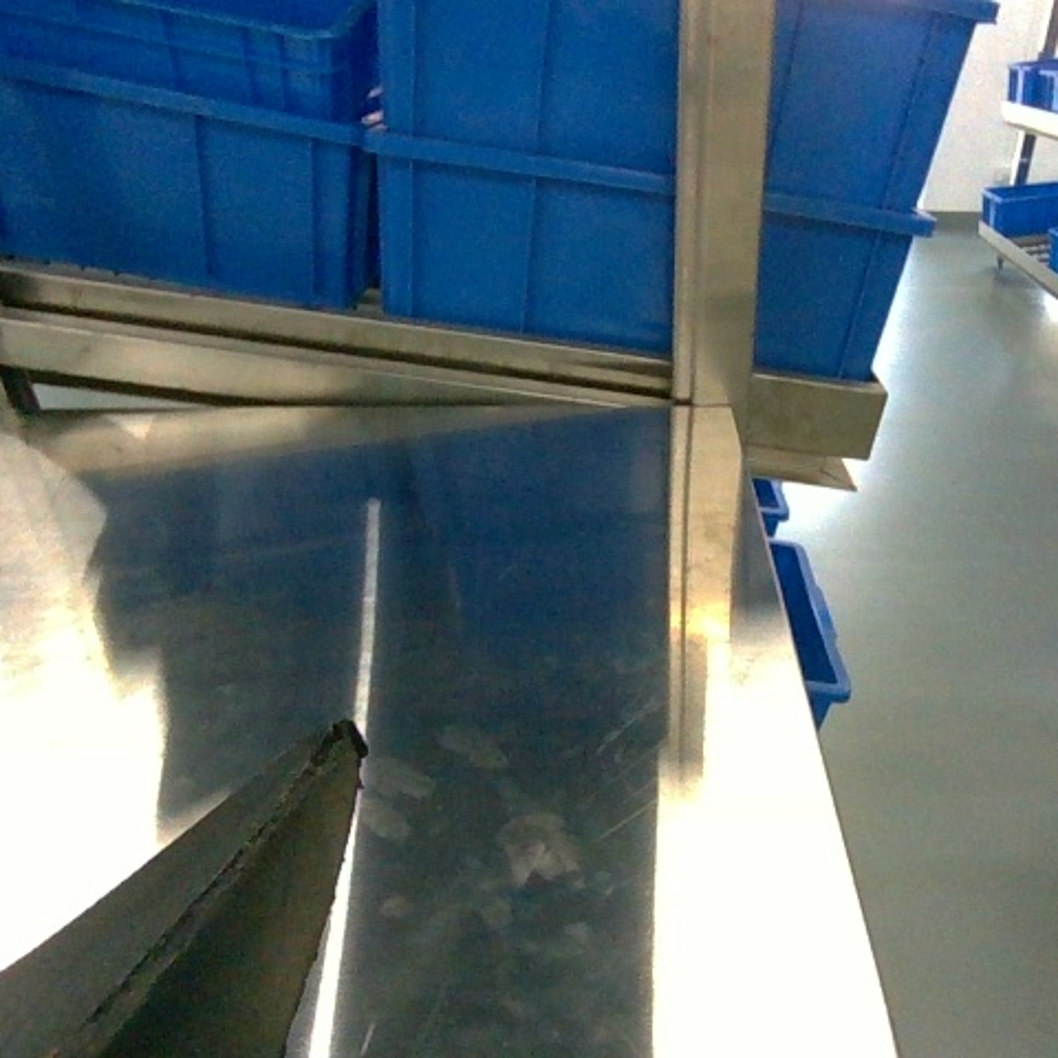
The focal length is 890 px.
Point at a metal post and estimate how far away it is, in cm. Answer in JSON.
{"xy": [726, 65], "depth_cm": 60.7}
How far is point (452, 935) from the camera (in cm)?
31.1
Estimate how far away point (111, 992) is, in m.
0.065
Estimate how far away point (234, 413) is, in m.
0.729
